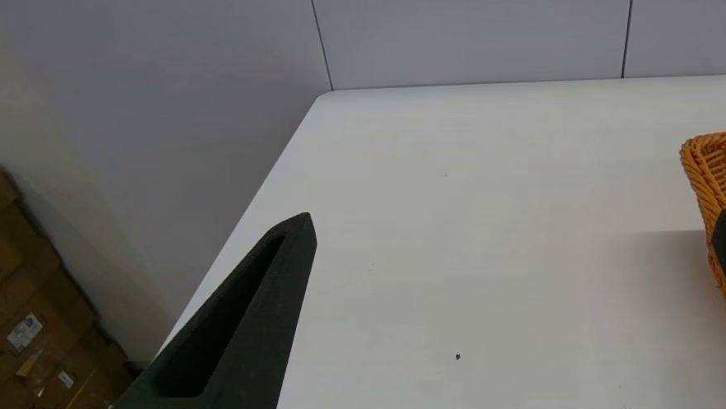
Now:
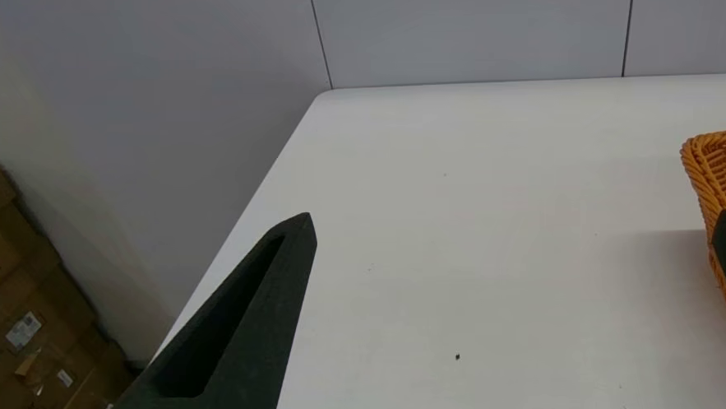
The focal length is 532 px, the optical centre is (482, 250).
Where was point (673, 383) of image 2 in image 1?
[673, 383]
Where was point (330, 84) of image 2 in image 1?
[331, 85]
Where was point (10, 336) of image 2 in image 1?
[11, 337]
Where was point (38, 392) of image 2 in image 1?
[39, 393]
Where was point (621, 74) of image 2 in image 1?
[621, 75]
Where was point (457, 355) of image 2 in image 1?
[457, 355]
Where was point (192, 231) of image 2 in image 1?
[193, 232]
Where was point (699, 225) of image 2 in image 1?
[698, 226]
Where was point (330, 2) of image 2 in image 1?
[330, 4]
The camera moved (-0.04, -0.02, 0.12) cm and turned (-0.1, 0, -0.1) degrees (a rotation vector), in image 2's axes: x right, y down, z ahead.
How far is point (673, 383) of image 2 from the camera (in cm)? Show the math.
In image 1: (673, 383)
Lens distortion: small
Corrected for the turn = (673, 383) rotated by (0.1, 0, 0.1) degrees = (673, 382)
Shift in y = 382 − 383 = -1 px, too small to triangulate
Depth ≈ 34.5 cm
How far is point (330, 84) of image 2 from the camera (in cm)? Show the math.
In image 1: (331, 85)
Lens distortion: small
Corrected for the turn = (331, 85) rotated by (0.1, 0, 0.1) degrees = (331, 84)
Shift in x = 331 − 330 = 1 px, too small to triangulate
Depth ≈ 74.5 cm
